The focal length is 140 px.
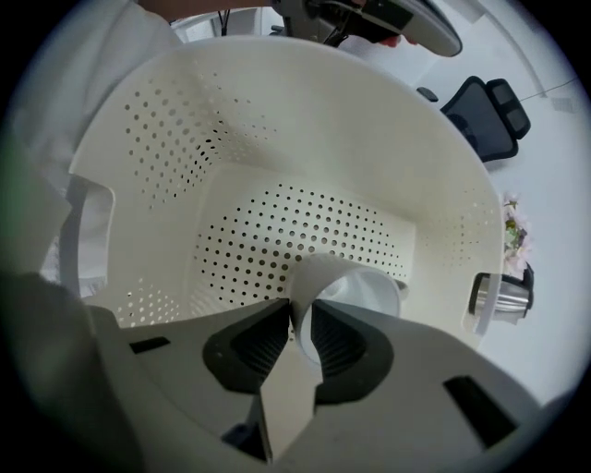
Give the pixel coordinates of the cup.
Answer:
(355, 288)

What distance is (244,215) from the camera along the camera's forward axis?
187mm

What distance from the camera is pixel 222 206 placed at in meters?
0.184

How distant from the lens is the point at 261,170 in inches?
7.52

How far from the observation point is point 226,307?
0.178 m

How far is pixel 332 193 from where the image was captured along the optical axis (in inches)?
7.90

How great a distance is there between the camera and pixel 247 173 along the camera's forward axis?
0.619 ft

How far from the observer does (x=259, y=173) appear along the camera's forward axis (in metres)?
0.191
